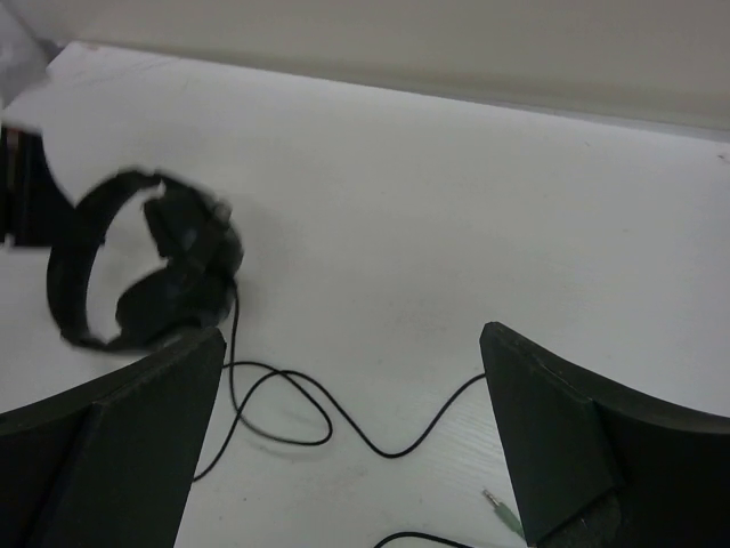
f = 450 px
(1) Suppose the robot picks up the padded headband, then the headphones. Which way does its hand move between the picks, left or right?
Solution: right
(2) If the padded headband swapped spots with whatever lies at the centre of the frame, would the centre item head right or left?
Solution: left
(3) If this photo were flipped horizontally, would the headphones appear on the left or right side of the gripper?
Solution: right
